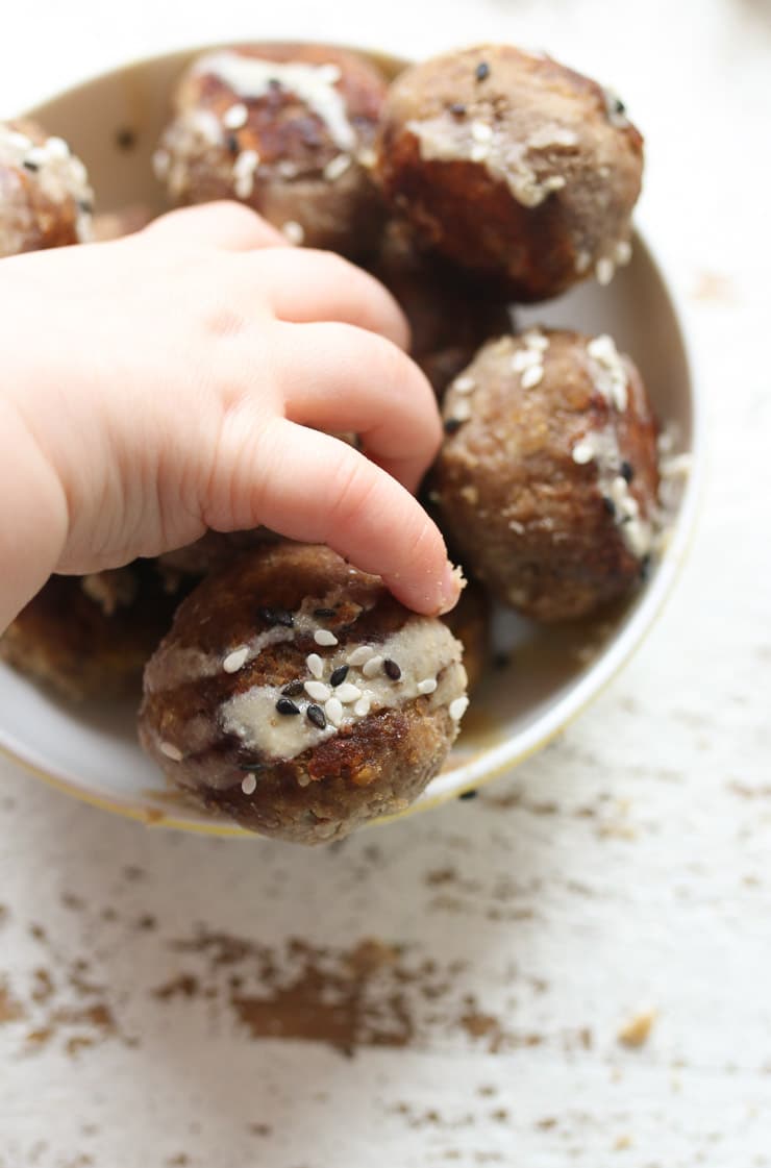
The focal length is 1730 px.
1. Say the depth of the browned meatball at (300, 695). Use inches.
8.1 inches
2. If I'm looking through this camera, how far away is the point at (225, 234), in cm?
23.2 centimeters
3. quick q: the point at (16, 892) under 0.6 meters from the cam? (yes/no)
yes
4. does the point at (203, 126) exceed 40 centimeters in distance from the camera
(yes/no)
no
